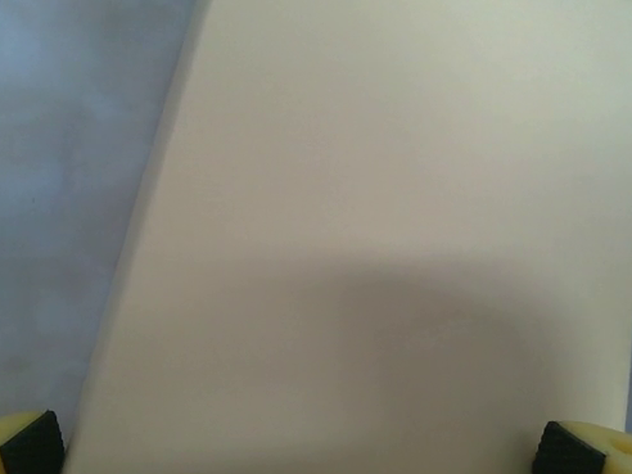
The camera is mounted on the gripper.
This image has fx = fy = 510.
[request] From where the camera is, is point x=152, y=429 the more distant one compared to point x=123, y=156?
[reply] no
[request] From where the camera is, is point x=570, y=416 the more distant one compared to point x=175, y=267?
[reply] yes
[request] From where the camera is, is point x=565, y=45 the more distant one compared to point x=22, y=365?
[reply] yes
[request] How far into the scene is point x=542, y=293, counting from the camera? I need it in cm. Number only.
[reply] 10.4
